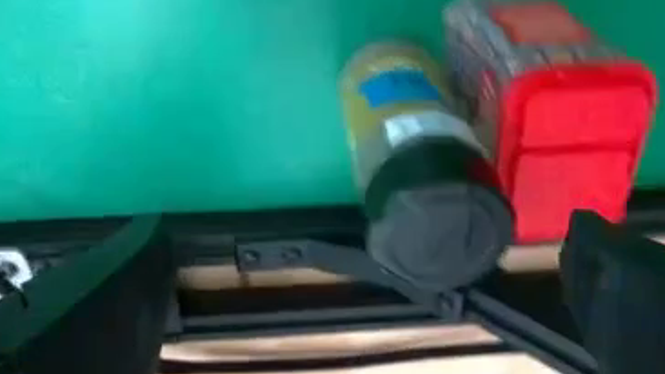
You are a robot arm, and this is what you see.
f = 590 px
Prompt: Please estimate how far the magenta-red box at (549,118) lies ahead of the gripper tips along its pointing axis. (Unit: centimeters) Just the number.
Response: 7.9

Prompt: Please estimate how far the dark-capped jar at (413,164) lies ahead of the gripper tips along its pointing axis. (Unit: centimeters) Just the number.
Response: 6.8

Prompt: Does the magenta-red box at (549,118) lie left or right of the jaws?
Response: right

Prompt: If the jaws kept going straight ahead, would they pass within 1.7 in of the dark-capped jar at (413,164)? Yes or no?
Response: yes

